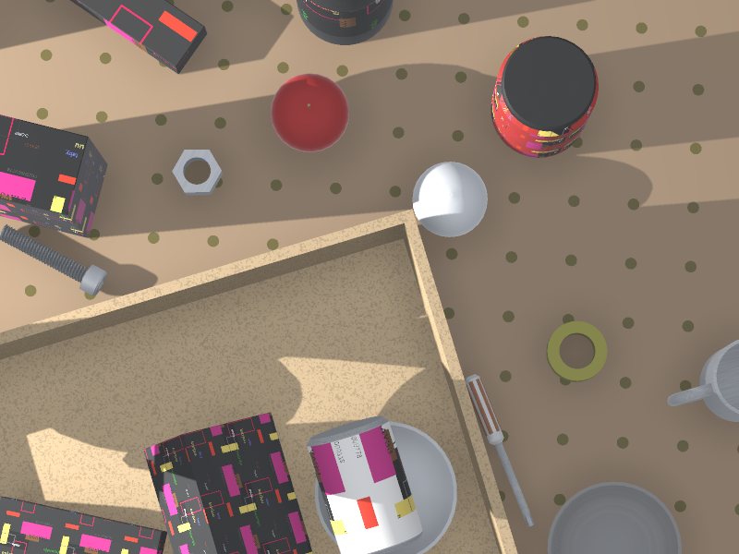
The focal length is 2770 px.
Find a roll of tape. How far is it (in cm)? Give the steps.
Position in the image: (591, 337)
Endpoints: (555, 373), (598, 329)
Apparent size = √((598 - 555)² + (373 - 329)²) = 62 px
True size ≈ 5.4 cm
Depth = focal length · true size / apparent size = 2770 · 5.4 / 62 = 241.3 cm
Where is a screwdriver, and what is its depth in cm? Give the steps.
Position in the image: (495, 437)
Endpoints: (470, 375), (531, 525)
Apparent size = √((531 - 470)² + (525 - 375)²) = 162 px
True size ≈ 14.3 cm
Depth = focal length · true size / apparent size = 2770 · 14.3 / 162 = 244.5 cm
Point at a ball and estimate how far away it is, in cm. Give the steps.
Position in the image: (450, 198)
Endpoints: (423, 173), (476, 226)
Apparent size = √((476 - 423)² + (226 - 173)²) = 75 px
True size ≈ 6.6 cm
Depth = focal length · true size / apparent size = 2770 · 6.6 / 75 = 243.8 cm
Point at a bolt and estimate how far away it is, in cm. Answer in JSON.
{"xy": [55, 260], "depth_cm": 247.1}
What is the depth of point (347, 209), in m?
2.494
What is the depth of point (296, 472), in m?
2.467
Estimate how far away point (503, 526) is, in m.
2.345
